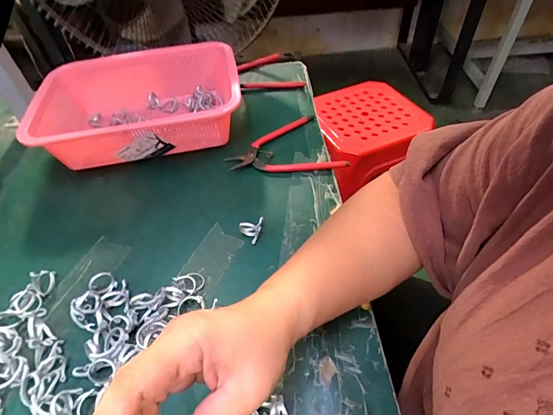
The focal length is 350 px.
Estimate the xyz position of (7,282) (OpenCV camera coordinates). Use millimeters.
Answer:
(-277, 77, 358)

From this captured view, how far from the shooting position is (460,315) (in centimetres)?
24.5

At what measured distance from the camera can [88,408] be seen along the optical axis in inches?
10.57

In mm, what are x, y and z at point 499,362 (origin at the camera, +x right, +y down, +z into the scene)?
(128, 89, 199)

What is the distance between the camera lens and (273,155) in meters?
0.452

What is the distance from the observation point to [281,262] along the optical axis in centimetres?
35.3

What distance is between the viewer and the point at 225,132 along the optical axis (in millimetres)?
451

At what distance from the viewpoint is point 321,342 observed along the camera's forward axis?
0.293 m

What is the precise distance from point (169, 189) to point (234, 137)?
11.8cm

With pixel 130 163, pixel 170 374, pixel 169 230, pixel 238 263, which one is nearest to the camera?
pixel 170 374

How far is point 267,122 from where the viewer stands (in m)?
0.512

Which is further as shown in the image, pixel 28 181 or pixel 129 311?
pixel 28 181

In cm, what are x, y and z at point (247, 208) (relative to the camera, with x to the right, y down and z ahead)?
(-3.4, 0.1, 40.6)

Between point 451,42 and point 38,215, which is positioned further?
point 451,42

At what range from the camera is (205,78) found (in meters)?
0.526

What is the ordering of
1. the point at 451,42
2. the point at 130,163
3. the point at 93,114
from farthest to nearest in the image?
the point at 451,42 → the point at 93,114 → the point at 130,163

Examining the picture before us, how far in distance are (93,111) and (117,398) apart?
469 millimetres

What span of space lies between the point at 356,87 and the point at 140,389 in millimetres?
1000

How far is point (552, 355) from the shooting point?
0.180 m

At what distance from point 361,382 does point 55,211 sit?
38.5 centimetres

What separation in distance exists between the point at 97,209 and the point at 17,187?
138 millimetres

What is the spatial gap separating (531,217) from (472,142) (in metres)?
0.082

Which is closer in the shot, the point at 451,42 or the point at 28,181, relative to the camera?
the point at 28,181
